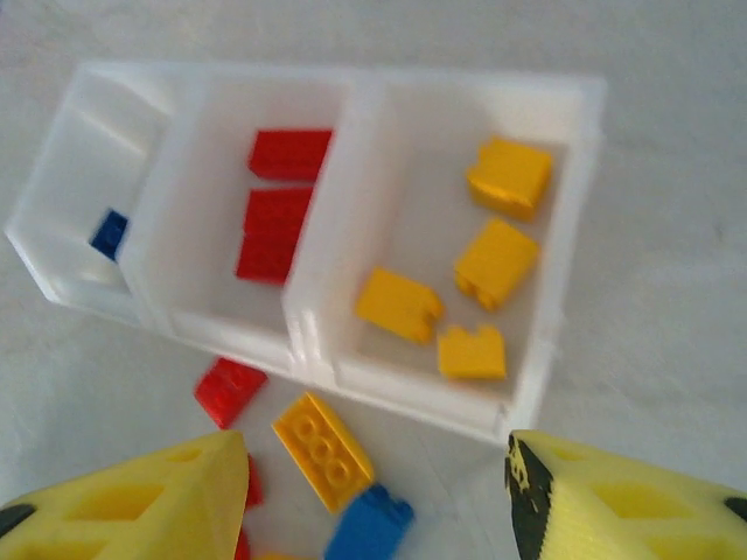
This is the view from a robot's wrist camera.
**Question:** A curtain is lowered over the photo from its top edge. Which of the red brick at (228, 391) or the blue brick at (370, 526) gets covered first?
**Answer:** the red brick

**Question:** If you average the pixel positions of the blue brick at (370, 526) and the red brick at (228, 391), is the result to the right or left of the blue brick at (370, 526)?
**Answer:** left

**Question:** Is a small rightward camera yaw a good way to centre the red brick at (228, 391)?
**Answer:** no

**Question:** In a top-to-bottom list of what's in the photo, would the red brick at (228, 391) be placed after the blue brick at (370, 526)?
**Answer:** no

